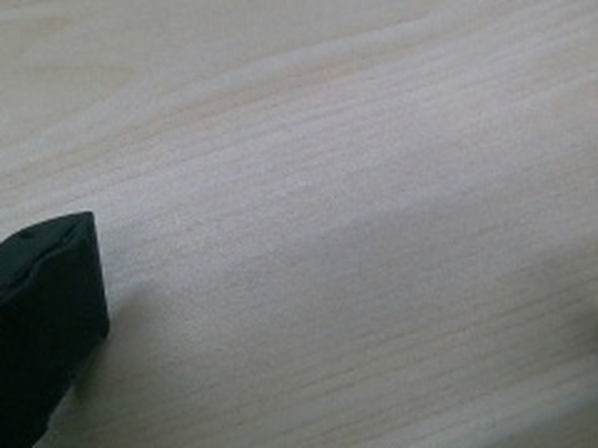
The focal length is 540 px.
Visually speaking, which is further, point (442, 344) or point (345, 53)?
point (345, 53)

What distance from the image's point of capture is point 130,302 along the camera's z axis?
3.97 inches

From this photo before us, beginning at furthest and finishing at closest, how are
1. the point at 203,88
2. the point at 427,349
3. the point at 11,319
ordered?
the point at 203,88, the point at 427,349, the point at 11,319

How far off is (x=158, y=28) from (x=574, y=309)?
109mm

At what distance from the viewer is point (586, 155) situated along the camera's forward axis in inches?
4.35

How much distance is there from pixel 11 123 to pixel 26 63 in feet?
0.055

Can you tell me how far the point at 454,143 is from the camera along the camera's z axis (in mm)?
113

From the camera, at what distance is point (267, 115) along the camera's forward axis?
0.117 meters

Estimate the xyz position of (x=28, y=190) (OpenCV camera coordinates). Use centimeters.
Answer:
(-5.5, -0.7, 11.1)

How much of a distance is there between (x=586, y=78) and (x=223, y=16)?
0.086 meters

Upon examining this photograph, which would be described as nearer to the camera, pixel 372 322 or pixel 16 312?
pixel 16 312

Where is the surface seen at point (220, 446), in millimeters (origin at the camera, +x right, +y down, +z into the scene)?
(-13, 37, 90)

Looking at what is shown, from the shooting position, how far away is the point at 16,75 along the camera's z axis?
124mm

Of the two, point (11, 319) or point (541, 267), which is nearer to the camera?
point (11, 319)

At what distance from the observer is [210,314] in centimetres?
9.9

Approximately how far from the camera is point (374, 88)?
0.120 metres

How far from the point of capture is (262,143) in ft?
0.375

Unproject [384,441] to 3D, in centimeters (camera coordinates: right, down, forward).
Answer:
(1.4, 3.6, 9.0)

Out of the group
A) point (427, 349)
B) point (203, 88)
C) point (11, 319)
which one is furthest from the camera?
point (203, 88)

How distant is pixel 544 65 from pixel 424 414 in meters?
0.082

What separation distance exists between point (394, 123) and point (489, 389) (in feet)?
0.185

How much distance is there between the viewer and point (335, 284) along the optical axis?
0.331 ft

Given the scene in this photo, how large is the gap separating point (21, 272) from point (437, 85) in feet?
0.298
